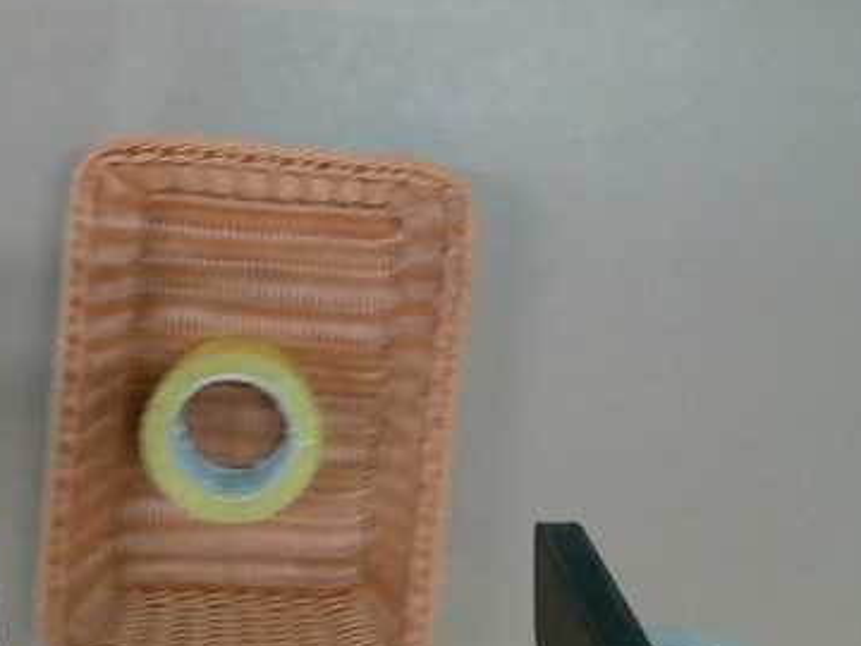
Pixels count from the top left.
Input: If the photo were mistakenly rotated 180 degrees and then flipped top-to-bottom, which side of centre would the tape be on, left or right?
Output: Right
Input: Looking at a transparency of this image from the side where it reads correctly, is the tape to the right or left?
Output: Left
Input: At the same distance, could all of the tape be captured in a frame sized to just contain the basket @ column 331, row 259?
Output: Yes
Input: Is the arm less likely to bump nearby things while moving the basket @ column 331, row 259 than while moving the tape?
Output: No
